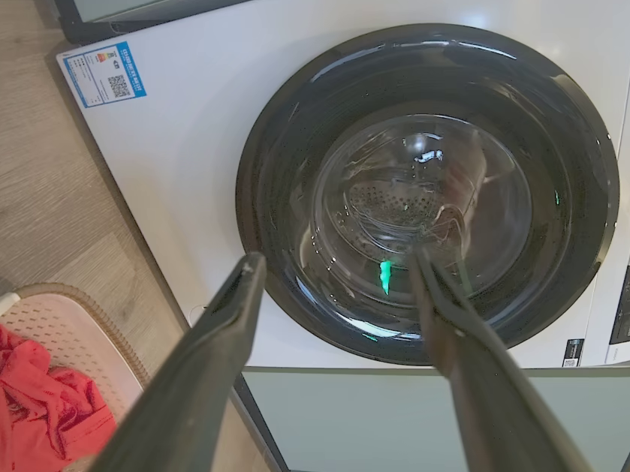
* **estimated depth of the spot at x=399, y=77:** 39.1 centimetres
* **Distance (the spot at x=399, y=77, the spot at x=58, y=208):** 49.4 centimetres
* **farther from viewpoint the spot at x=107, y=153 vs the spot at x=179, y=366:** the spot at x=107, y=153
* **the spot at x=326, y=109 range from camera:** 43.1 centimetres
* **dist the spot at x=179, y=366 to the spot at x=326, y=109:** 39.8 centimetres
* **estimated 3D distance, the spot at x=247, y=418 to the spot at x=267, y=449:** 15.6 centimetres
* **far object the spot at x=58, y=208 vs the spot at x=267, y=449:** the spot at x=267, y=449
